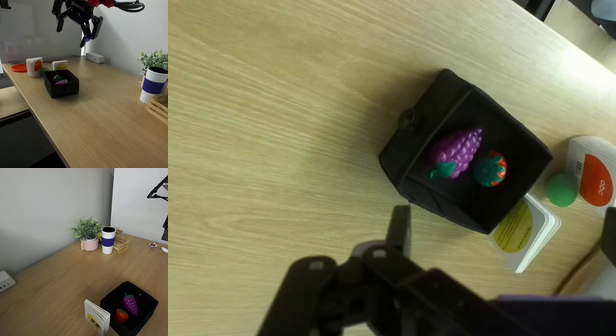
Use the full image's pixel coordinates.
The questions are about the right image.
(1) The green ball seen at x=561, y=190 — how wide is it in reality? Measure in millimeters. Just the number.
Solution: 50
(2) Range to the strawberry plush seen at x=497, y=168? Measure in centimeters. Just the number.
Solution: 44.7
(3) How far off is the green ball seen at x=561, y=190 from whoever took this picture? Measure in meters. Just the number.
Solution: 0.544
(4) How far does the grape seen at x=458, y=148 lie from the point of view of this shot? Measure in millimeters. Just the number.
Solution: 410
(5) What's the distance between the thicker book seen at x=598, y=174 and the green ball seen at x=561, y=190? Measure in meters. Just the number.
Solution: 0.062
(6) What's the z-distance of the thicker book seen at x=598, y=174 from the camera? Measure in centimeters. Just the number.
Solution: 50.4
